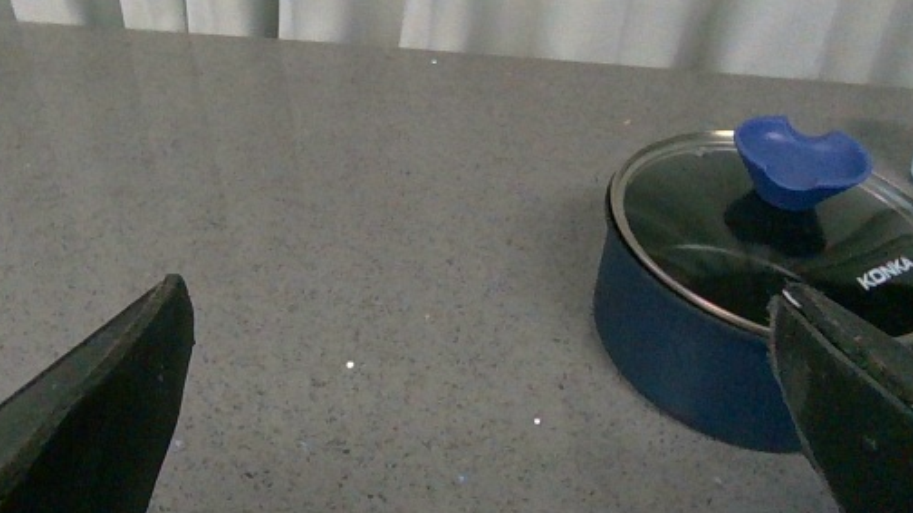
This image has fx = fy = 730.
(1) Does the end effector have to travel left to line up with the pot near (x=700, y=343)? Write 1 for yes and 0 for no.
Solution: 0
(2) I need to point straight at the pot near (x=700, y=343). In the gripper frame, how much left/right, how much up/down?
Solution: right by 0.125 m and down by 0.170 m
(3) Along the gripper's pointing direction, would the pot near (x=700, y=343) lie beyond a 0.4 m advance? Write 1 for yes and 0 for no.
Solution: 0
